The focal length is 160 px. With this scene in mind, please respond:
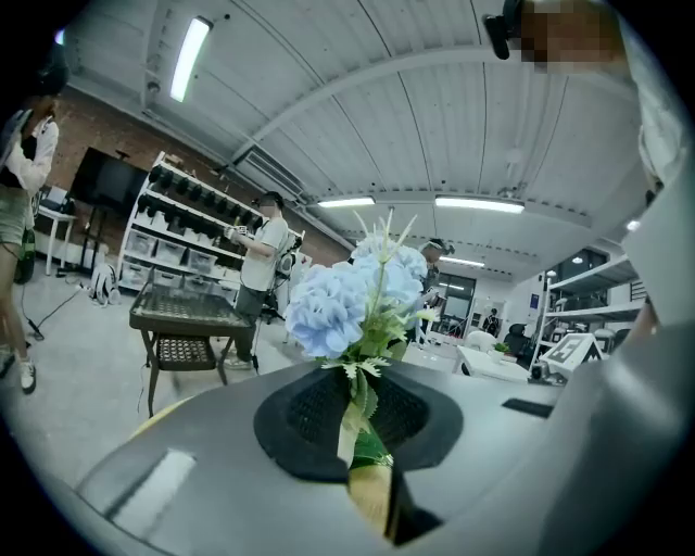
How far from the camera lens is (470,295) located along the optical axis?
4391mm

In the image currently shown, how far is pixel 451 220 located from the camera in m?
2.920

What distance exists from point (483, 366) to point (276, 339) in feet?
8.013

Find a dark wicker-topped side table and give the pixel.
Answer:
(184, 318)

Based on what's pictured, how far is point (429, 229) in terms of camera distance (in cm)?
362.6

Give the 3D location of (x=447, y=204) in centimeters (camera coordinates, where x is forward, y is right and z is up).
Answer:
(196.4, 134.0, 97.3)

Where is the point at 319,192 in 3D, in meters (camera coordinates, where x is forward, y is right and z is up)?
(3.420, -0.678, 1.853)

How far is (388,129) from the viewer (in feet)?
4.977

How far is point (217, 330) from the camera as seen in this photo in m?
0.698

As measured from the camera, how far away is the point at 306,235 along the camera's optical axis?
437.6 centimetres

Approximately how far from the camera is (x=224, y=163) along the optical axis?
2.279 m

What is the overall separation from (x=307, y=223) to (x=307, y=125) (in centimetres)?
278.6

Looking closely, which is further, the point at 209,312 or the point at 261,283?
the point at 261,283

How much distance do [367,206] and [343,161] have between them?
4.433 ft

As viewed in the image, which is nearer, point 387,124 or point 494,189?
point 387,124

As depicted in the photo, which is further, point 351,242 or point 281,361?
point 351,242

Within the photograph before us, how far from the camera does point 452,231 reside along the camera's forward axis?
3.300m

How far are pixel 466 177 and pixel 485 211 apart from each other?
862 millimetres
